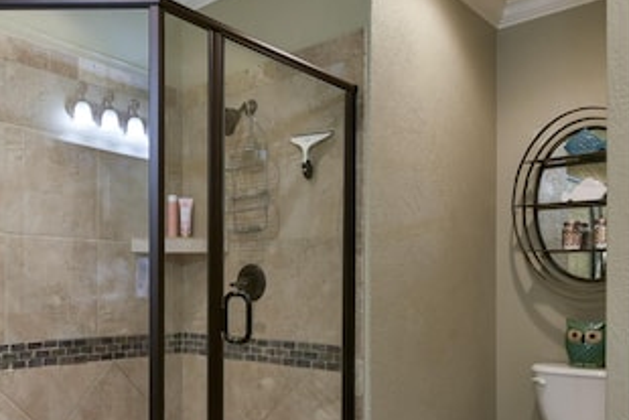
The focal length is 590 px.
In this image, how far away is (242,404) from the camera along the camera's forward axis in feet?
7.37

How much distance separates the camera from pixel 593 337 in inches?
121

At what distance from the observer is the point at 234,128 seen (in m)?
2.26

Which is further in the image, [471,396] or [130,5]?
[471,396]

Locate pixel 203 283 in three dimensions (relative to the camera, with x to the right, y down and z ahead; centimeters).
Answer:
(-39, 25, 198)

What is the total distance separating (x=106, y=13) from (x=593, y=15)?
8.41 feet

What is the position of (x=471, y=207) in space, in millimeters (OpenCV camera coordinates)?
(777, 14, 3300)

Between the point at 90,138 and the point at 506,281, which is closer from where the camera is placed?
the point at 90,138

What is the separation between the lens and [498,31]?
3.67 metres

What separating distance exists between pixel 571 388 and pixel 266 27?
7.32ft

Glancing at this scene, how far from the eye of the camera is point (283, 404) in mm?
2449

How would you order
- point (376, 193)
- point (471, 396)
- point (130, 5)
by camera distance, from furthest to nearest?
point (471, 396) → point (376, 193) → point (130, 5)

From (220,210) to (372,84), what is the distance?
0.90 meters

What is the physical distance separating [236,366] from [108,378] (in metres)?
0.56

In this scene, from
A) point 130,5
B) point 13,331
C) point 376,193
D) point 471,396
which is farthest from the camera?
point 471,396

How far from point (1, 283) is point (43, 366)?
40cm

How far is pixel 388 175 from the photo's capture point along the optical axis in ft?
8.76

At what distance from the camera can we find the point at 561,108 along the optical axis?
3.46m

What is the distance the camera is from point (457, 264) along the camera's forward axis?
3129 millimetres

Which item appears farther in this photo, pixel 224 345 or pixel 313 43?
pixel 313 43

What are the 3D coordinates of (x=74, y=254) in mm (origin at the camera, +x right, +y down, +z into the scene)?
(-1010, 182, 2314)

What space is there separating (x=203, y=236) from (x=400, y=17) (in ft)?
4.56

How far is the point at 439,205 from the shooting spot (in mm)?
3010
